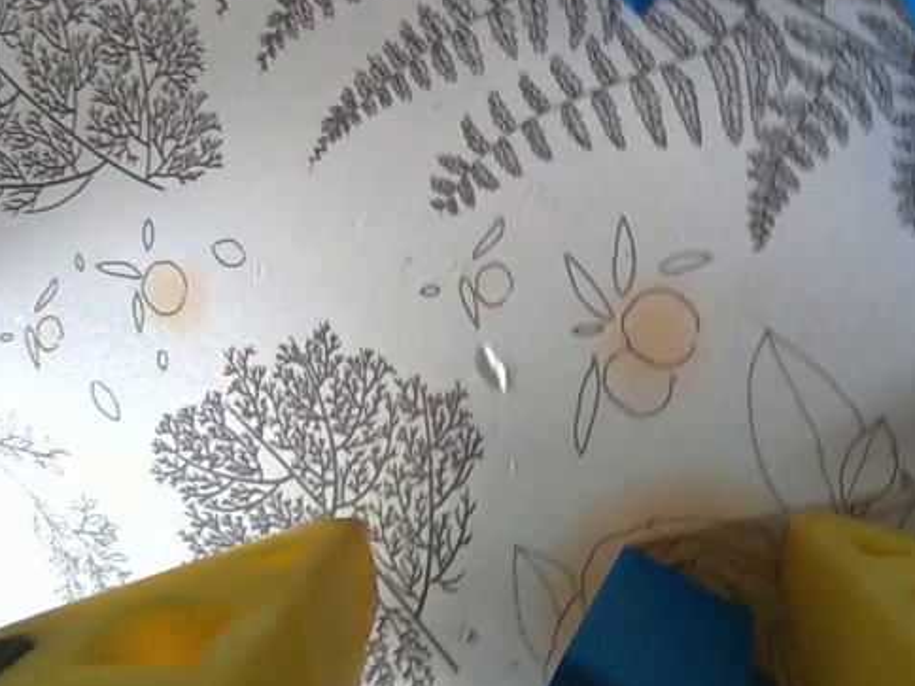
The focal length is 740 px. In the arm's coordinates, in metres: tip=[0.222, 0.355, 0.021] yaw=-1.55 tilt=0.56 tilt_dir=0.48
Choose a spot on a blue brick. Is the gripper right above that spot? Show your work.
Blue brick: at (660, 658)
Where the gripper would land: (593, 534)
Error right in the picture ≈ 0.012 m
Error up in the picture ≈ -0.006 m
Picture right, in the arm's axes = (cos(yaw), sin(yaw)) = (cos(-1.55), sin(-1.55)) = (0.021, -1.000)
Picture up, in the arm's axes = (-sin(yaw), cos(yaw)) = (1.000, 0.021)
Move = error right × picture right + error up × picture up = 0.012 × (0.021, -1.000) + (-0.006) × (1.000, 0.021) = (-0.006, -0.012) m
Target = tip + move = (0.222, 0.355) + (-0.006, -0.012) = (0.216, 0.343) m
Distance to move = √((-0.006)² + (-0.012)²) = 0.013 m
Lined up (within 0.02 m)? 0.013 < 0.02, so yes
